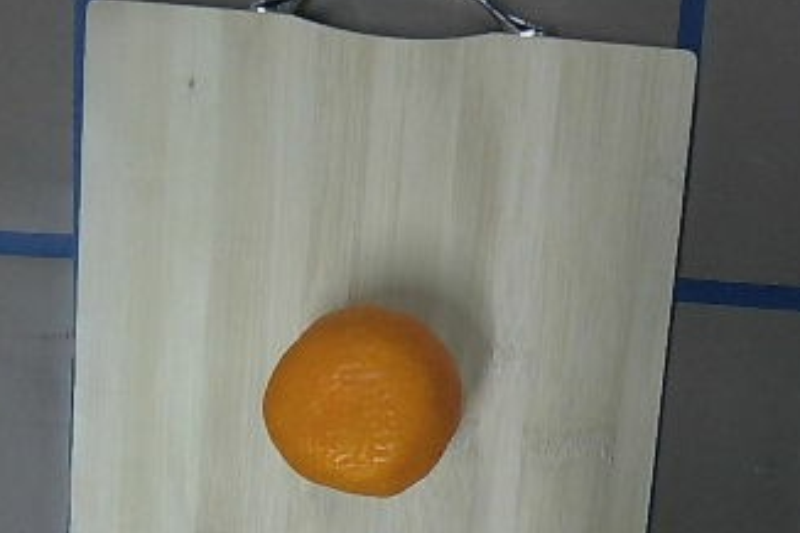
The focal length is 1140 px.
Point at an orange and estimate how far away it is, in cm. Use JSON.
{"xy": [366, 389], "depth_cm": 39.9}
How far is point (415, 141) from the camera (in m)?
0.453
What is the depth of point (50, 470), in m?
0.489
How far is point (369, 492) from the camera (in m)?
0.414
